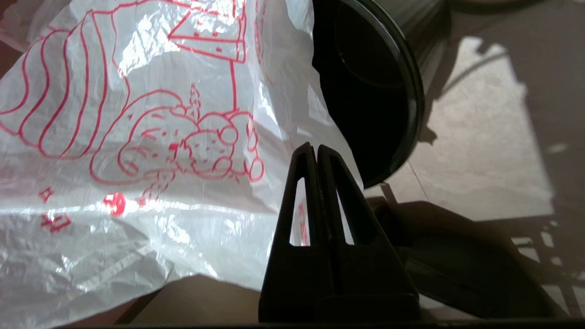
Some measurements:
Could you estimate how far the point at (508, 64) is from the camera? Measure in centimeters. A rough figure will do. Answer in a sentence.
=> It's roughly 45 centimeters from the lens.
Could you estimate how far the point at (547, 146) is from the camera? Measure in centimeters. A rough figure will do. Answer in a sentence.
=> It's roughly 48 centimeters from the lens.
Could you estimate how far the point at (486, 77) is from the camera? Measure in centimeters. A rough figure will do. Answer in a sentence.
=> It's roughly 47 centimeters from the lens.
